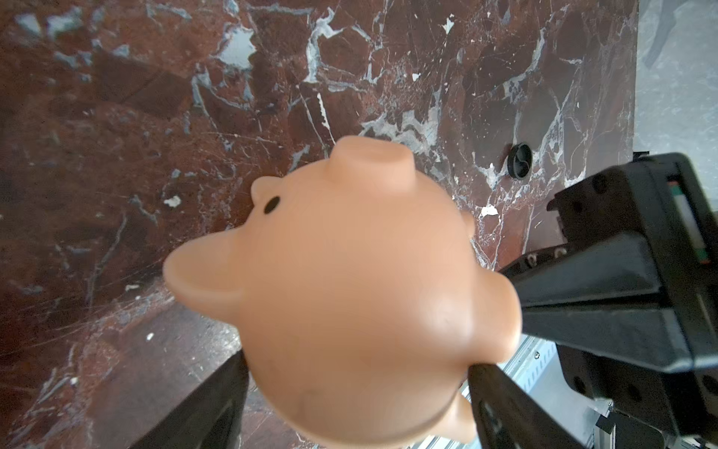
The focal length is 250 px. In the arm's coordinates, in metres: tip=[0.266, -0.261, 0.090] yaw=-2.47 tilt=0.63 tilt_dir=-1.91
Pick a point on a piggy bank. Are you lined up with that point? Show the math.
Piggy bank: pixel (352, 289)
Spot straight below the gripper: (357, 366)
Offset right in the picture ≈ -0.011 m
Offset up in the picture ≈ 0.037 m
Picture right, in the arm's axes = (cos(yaw), sin(yaw)) = (cos(-2.47), sin(-2.47)) = (-0.783, -0.622)
Picture up, in the arm's axes = (-sin(yaw), cos(yaw)) = (0.622, -0.783)
Move = offset right × picture right + offset up × picture up = -0.011 × (-0.783, -0.622) + 0.037 × (0.622, -0.783) = (0.032, -0.022) m
Target = tip + move = (0.266, -0.261) + (0.032, -0.022) = (0.298, -0.283) m
Length of the move = √(0.032² + (-0.022)²) = 0.039 m
Lined up (within 0.02 m)? 0.039 ≥ 0.02, so no
